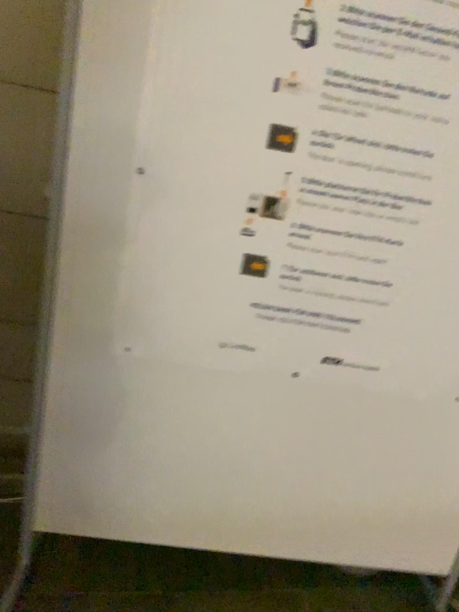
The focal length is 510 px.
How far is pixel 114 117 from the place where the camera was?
1.07 meters

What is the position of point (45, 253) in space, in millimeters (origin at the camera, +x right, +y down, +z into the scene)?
(-417, -104, 1150)

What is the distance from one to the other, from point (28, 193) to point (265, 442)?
1.09 metres

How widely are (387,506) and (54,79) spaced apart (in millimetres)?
1593

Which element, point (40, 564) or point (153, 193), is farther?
point (40, 564)

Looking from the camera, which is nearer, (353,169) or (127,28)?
(127,28)

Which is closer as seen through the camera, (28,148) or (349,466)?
(349,466)

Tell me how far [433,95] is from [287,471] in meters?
0.98

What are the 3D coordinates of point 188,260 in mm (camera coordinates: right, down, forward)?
(-91, -89, 1158)

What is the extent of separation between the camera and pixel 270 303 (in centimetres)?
120

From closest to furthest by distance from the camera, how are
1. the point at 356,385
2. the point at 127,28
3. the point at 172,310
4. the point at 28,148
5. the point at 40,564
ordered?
the point at 127,28, the point at 172,310, the point at 356,385, the point at 40,564, the point at 28,148

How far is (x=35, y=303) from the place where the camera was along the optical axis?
5.67 feet

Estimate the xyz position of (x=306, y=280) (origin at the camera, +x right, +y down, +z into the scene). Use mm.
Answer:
(181, -46, 1183)

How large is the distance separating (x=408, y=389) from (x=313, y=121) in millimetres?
702

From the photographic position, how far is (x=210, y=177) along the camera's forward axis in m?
1.11

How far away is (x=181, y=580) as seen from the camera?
1.48 m

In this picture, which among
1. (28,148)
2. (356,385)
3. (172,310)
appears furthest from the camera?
(28,148)

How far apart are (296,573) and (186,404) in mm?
742

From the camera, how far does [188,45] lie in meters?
1.03

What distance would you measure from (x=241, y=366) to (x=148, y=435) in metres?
0.30

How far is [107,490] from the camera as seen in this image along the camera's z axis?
133cm

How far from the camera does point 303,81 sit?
106cm

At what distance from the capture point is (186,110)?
1.06 m
